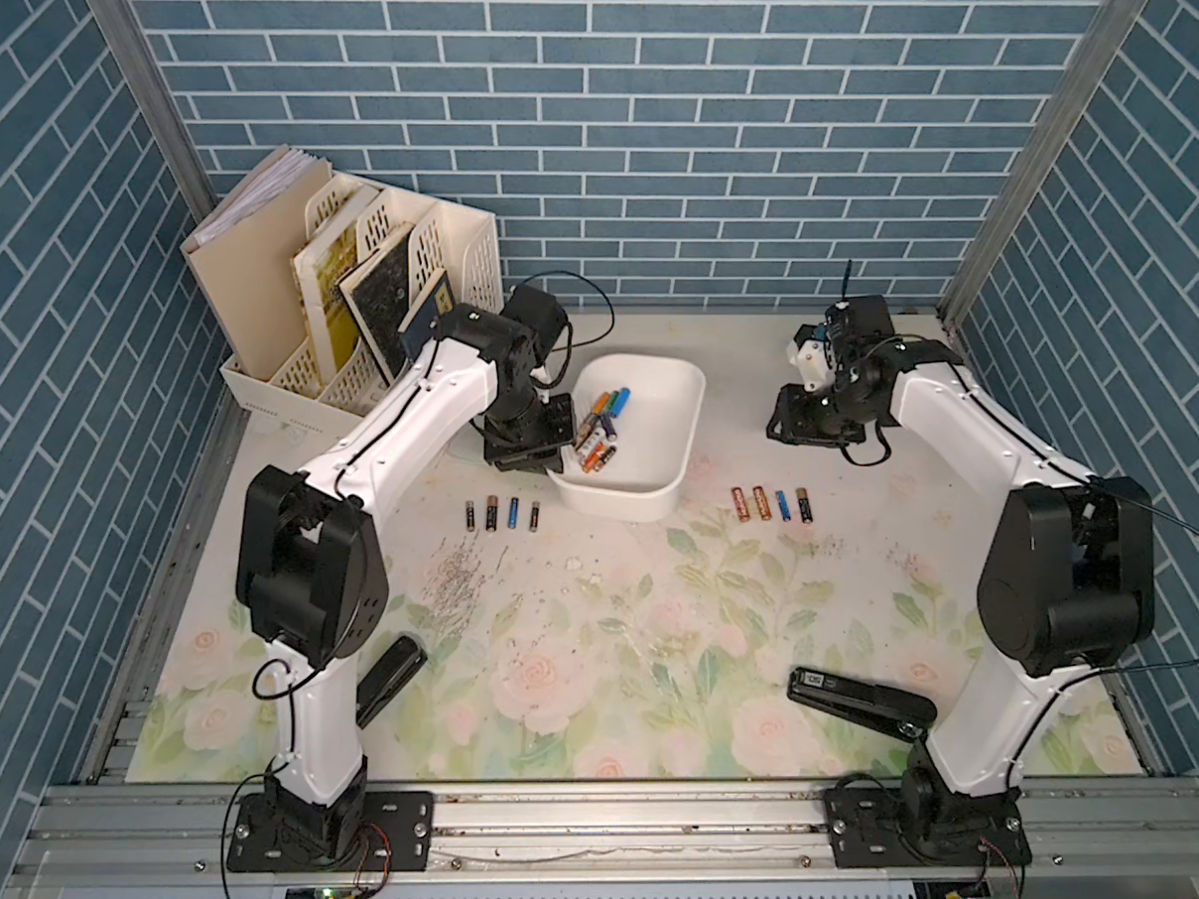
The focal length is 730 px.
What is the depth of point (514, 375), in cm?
65.3
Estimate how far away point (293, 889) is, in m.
0.73
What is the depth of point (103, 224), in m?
0.87
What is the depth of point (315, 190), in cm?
100.1
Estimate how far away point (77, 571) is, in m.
0.83
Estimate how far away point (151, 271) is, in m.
0.97
